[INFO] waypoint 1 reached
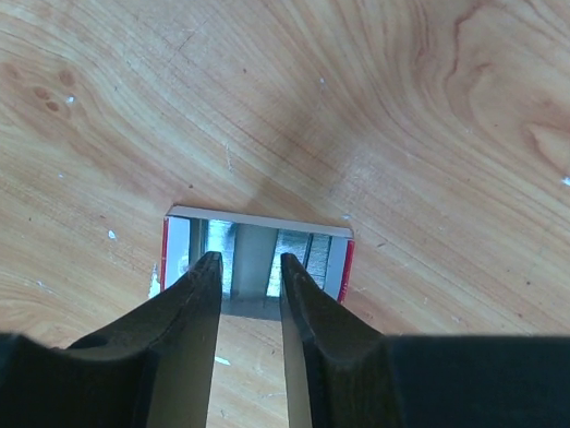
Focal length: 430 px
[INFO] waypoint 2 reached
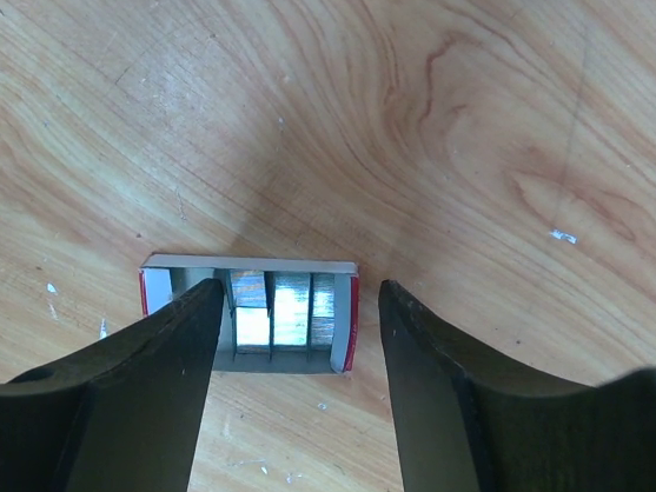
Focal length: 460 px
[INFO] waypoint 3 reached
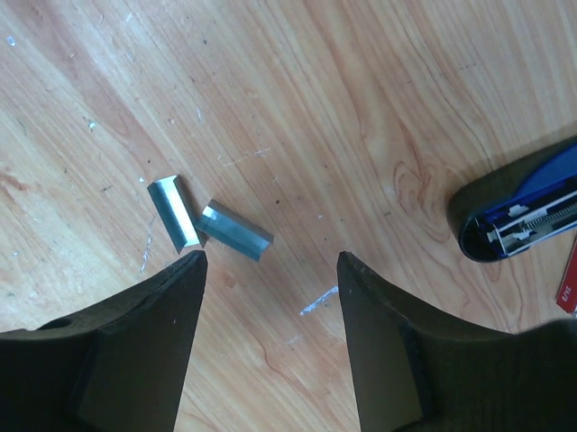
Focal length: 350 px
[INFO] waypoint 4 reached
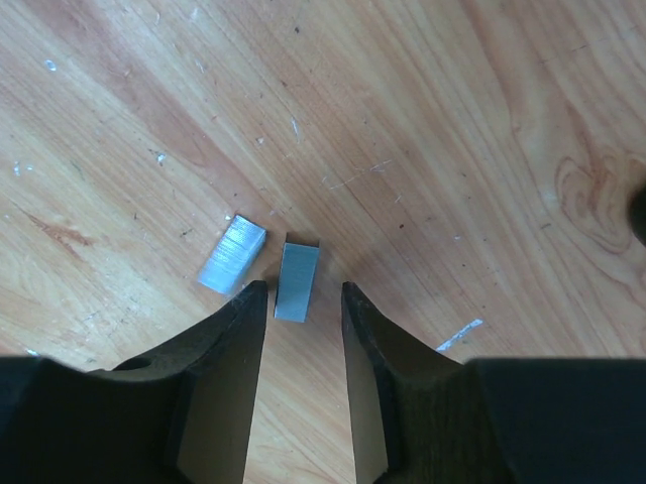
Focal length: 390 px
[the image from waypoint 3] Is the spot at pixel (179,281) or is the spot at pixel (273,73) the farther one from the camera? spot at pixel (273,73)
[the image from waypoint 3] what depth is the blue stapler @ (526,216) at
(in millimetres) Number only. 128
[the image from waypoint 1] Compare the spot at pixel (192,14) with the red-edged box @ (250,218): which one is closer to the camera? spot at pixel (192,14)
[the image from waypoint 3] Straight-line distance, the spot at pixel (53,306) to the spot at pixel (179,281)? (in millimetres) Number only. 120
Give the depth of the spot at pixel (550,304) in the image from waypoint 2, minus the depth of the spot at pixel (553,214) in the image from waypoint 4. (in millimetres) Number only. 23
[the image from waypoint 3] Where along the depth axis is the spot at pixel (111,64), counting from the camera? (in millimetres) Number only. 136
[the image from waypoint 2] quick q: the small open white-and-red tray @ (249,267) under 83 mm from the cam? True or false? false
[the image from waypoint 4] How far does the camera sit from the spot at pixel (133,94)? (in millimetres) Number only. 120
